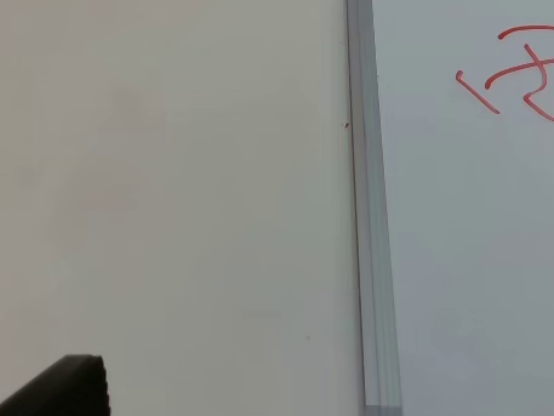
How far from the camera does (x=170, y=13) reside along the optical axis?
0.49m

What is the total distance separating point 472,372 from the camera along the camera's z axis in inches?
13.79

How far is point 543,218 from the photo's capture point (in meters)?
0.40

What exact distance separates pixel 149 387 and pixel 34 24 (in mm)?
262

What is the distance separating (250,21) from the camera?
1.596 ft

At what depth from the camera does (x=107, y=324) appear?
0.37m

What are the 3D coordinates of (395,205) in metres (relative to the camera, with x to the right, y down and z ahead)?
(0.065, -0.001, 0.403)

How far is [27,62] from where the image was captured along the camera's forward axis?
46.7 cm

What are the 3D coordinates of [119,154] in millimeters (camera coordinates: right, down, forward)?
(-90, -31, 426)

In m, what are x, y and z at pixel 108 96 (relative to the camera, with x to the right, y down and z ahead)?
(-0.101, -0.067, 0.451)

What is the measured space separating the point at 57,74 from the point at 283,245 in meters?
0.18

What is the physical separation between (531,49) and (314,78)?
0.467 ft

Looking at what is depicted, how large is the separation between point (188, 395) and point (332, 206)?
126 millimetres

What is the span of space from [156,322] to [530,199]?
0.21 metres

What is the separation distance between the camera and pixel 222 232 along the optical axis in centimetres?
39.6

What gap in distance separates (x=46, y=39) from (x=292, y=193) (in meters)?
0.20

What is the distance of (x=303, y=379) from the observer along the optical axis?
35.0 centimetres

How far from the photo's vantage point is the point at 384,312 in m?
0.37
